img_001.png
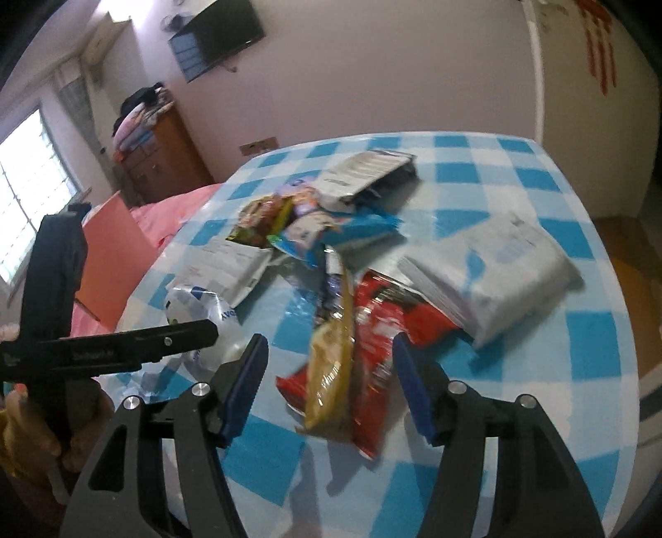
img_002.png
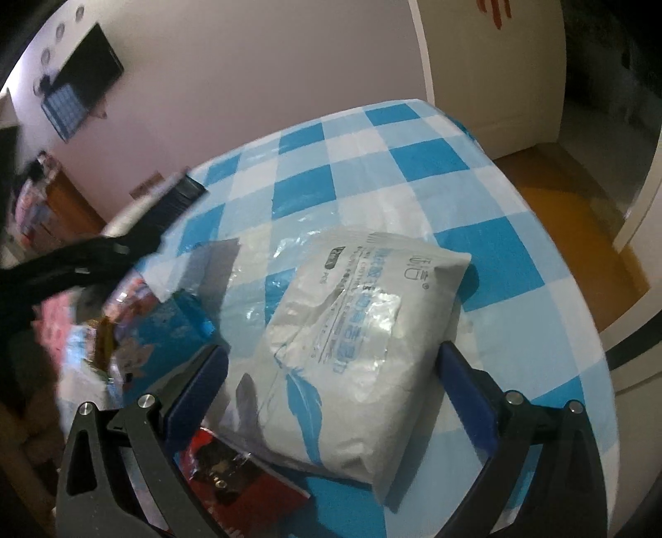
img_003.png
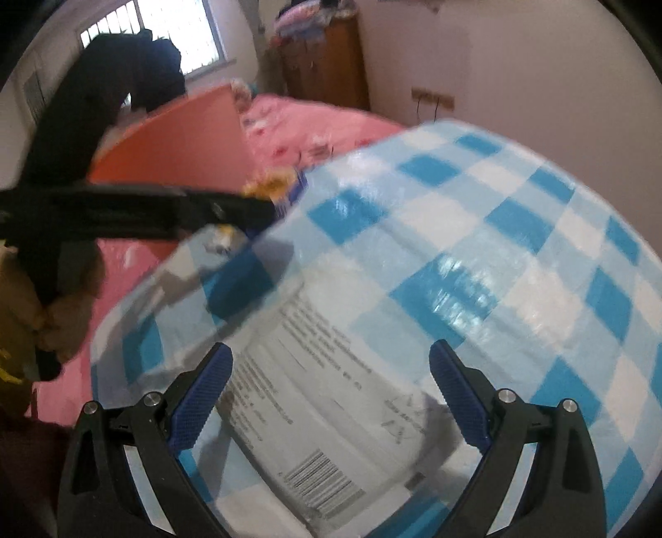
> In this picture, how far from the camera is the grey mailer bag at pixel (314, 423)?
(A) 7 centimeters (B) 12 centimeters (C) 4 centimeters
(B) 12 centimeters
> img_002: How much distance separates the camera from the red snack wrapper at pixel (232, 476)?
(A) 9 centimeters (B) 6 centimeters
(A) 9 centimeters
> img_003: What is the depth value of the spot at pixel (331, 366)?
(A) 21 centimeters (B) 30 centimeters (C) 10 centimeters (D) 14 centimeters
(D) 14 centimeters
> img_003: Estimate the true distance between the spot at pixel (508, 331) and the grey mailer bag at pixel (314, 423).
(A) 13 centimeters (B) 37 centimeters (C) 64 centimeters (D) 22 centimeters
(A) 13 centimeters
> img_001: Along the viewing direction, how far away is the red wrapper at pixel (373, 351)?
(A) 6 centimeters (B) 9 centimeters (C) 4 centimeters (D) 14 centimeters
(D) 14 centimeters
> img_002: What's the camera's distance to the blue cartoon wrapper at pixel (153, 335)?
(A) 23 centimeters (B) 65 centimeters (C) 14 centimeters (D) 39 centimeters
(C) 14 centimeters
